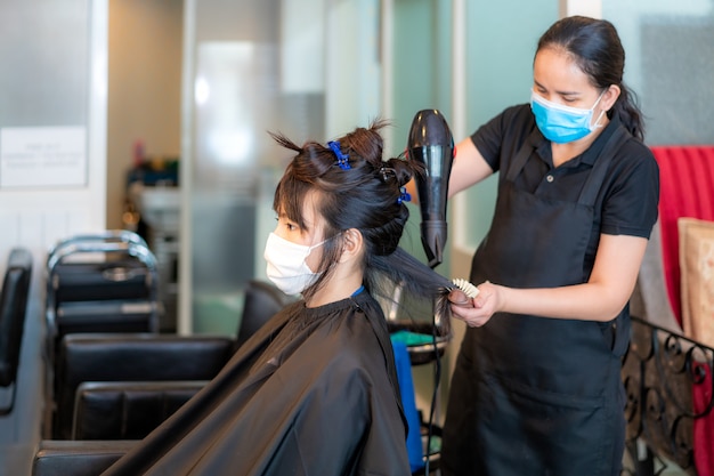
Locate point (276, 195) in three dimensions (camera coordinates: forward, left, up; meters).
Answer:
(1.61, 0.15, 0.08)

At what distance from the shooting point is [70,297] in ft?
10.7

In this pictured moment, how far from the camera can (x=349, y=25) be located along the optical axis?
14.0 ft

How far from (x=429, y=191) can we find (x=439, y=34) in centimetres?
179

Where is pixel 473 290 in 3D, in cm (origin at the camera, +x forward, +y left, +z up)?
(151, -21, -9)

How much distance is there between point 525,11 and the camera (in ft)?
8.18

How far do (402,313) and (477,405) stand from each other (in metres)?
0.52

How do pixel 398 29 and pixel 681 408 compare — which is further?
pixel 398 29

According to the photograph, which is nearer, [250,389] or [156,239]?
[250,389]

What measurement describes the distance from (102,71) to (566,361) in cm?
279

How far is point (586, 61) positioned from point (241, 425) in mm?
961

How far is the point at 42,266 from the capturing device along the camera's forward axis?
371cm

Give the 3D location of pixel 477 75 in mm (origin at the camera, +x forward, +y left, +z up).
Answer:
(2836, -408, 549)

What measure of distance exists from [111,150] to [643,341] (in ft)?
15.1

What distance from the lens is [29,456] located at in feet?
11.4

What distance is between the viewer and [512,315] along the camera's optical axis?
1807mm

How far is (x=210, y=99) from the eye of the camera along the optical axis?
173 inches

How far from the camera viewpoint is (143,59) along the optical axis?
20.5ft

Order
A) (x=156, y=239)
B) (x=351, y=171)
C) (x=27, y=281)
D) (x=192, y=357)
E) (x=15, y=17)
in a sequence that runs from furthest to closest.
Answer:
(x=156, y=239) → (x=15, y=17) → (x=27, y=281) → (x=192, y=357) → (x=351, y=171)

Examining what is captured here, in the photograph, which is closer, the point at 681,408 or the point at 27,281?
the point at 681,408

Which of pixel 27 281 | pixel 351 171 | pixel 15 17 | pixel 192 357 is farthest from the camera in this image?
pixel 15 17

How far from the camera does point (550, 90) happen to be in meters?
1.70

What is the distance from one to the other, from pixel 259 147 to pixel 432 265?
116 inches
